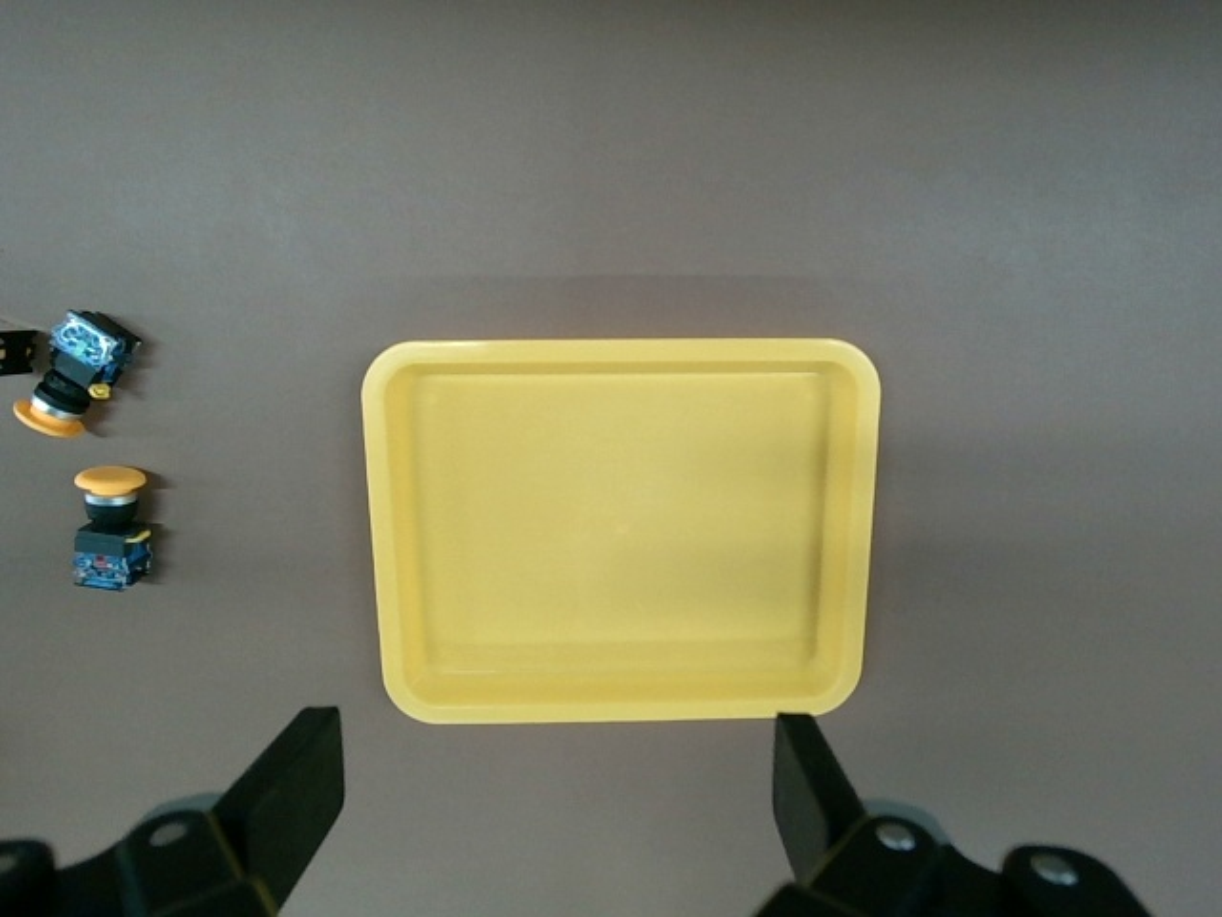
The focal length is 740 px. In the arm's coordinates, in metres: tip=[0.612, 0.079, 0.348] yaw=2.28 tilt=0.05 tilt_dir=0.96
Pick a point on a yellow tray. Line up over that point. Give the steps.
Yellow tray: pixel (621, 526)
Spot straight below the gripper: (588, 465)
Error right in the picture ≈ 0.022 m
Error up in the picture ≈ -0.044 m
Picture right, in the arm's axes = (cos(yaw), sin(yaw)) = (cos(2.28), sin(2.28)) = (-0.651, 0.759)
Picture up, in the arm's axes = (-sin(yaw), cos(yaw)) = (-0.759, -0.651)
Move = error right * picture right + error up * picture up = 0.022 * (-0.651, 0.759) + (-0.044) * (-0.759, -0.651) = (0.019, 0.045) m
Goal = tip + move = (0.612, 0.079) + (0.019, 0.045) = (0.631, 0.124) m
Distance to move = sqrt(0.019^2 + 0.045^2) = 0.049 m
Lined up before the move (within 0.02 m)? 0.049 >= 0.02, so no
